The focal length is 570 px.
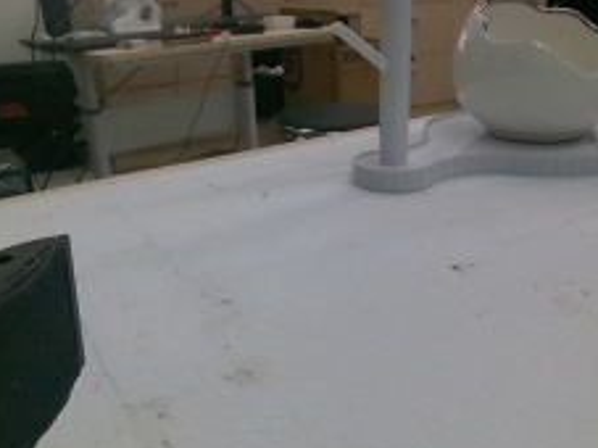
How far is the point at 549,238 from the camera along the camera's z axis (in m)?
0.32

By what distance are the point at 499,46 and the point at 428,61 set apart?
269.1 centimetres

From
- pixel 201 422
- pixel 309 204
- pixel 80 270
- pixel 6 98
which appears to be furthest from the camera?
pixel 6 98

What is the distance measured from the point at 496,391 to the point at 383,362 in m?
0.04

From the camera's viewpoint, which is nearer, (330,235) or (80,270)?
(80,270)

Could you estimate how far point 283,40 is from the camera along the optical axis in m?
1.61

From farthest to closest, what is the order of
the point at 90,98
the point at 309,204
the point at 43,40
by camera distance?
the point at 90,98 → the point at 43,40 → the point at 309,204

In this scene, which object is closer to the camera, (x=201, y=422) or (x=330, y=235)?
(x=201, y=422)

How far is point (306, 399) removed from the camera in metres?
0.20

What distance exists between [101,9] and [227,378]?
199.9 centimetres

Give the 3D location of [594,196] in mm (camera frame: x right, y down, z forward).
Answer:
(191, -18, 370)

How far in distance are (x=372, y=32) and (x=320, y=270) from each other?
2.58m

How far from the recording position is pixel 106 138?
6.058ft

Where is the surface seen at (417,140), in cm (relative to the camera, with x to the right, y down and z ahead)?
(10.0, -7.0, 48.6)

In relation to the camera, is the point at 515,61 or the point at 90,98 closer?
the point at 515,61

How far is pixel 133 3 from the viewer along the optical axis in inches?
68.85

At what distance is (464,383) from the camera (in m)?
0.21

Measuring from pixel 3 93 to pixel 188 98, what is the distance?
0.83 meters

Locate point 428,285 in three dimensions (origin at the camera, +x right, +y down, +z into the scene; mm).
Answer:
(61, 29, 272)

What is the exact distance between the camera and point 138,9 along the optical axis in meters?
1.75

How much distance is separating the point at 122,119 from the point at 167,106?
0.16 meters

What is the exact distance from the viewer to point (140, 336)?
0.24 meters

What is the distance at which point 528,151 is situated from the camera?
416 mm
